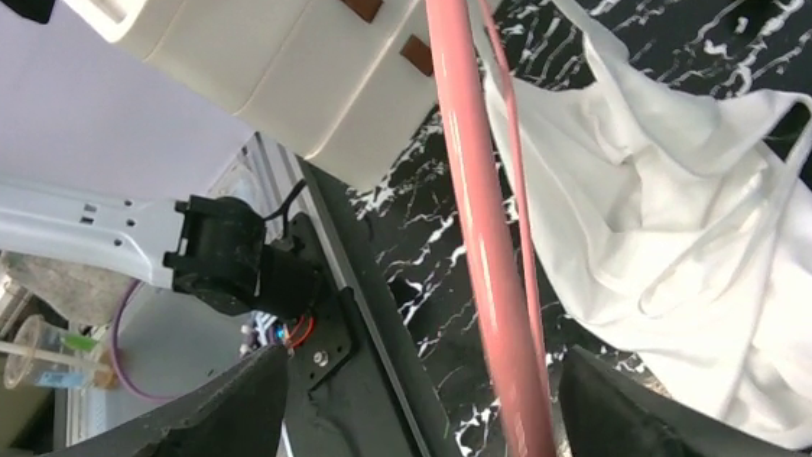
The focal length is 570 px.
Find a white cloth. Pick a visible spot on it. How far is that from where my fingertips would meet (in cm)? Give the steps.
Where the fingertips would meet: pixel (419, 359), depth ≈ 14.9 cm
White cloth: pixel (685, 243), depth ≈ 32.6 cm
Forward = object depth - fingertip depth = 32.6 - 14.9 = 17.7 cm
Right of the fingertips ≈ 15.2 cm
Down from the fingertips ≈ -4.3 cm
Total distance = sqrt(forward^2 + right^2 + down^2) = sqrt(17.7^2 + 15.2^2 + (-4.3)^2) = 23.7 cm
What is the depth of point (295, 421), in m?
0.525
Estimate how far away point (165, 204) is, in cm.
44.4
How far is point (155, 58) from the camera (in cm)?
40.6
